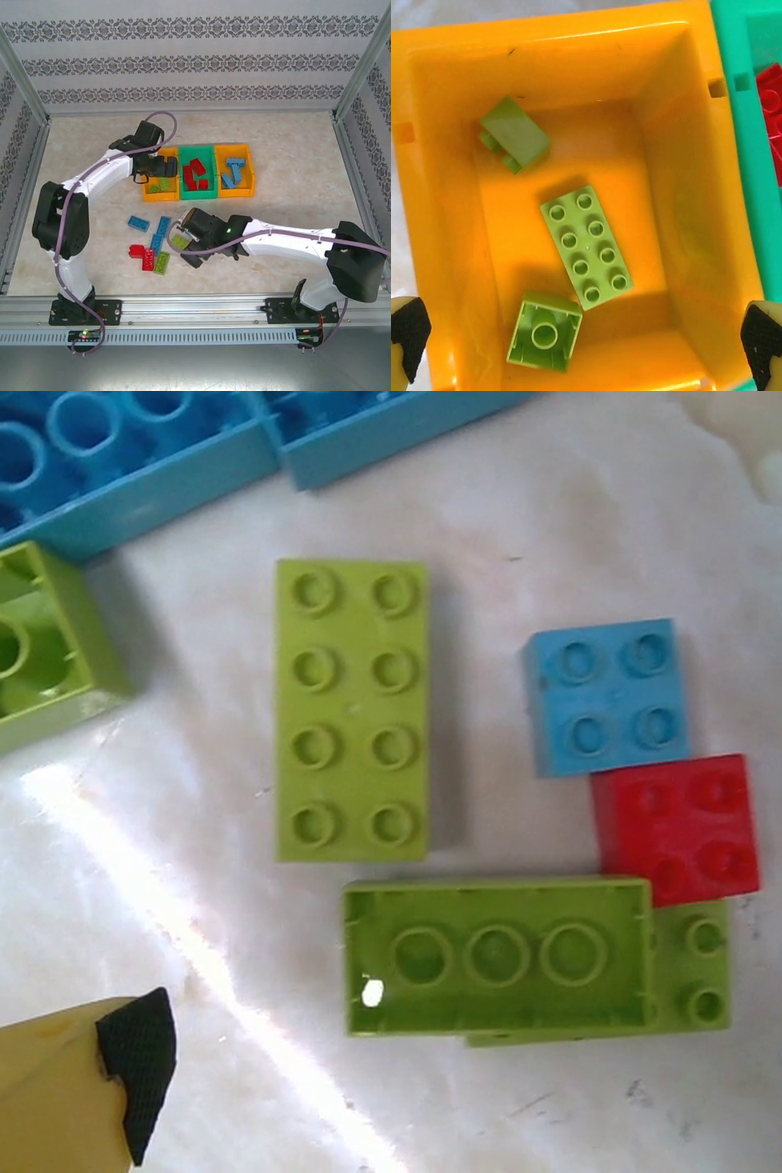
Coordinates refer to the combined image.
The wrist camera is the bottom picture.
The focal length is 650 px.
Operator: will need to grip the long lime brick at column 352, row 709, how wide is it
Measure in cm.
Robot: 3.2 cm
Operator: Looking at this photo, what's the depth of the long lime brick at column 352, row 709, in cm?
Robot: 13.6 cm
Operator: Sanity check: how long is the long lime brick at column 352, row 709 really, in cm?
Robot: 6.3 cm
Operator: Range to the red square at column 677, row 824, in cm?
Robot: 14.5 cm
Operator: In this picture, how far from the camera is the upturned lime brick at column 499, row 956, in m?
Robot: 0.139 m
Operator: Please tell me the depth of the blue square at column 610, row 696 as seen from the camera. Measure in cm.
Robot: 14.2 cm
